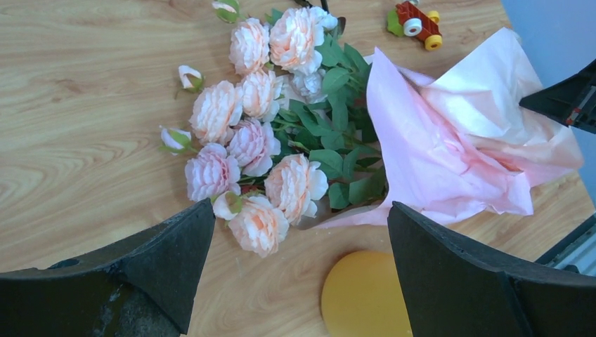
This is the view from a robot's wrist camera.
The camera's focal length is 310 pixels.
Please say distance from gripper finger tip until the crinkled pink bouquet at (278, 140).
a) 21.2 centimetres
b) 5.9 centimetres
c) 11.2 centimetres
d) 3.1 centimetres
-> a)
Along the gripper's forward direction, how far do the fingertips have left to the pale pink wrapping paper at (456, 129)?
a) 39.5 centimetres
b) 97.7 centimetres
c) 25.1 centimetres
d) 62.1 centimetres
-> c)
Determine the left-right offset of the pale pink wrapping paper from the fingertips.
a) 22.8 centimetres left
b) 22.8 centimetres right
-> b)
